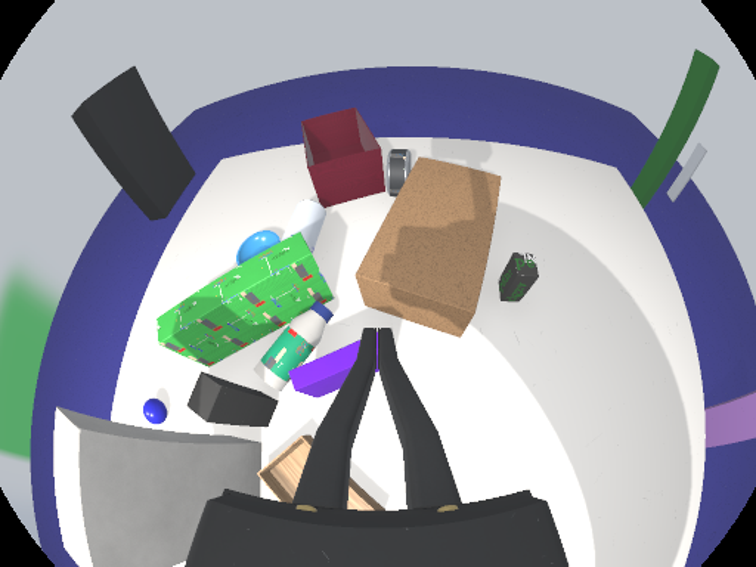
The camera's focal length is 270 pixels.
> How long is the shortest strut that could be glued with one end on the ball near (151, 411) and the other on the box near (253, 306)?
10.7 centimeters
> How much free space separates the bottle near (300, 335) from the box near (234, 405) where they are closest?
1.5 centimeters
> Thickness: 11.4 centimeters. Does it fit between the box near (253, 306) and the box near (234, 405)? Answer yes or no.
No
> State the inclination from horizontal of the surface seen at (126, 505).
90 deg
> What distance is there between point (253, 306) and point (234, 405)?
11.8 centimeters
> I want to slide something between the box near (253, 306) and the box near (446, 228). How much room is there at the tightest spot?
4.5 centimeters
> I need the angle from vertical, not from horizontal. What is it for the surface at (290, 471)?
90 deg
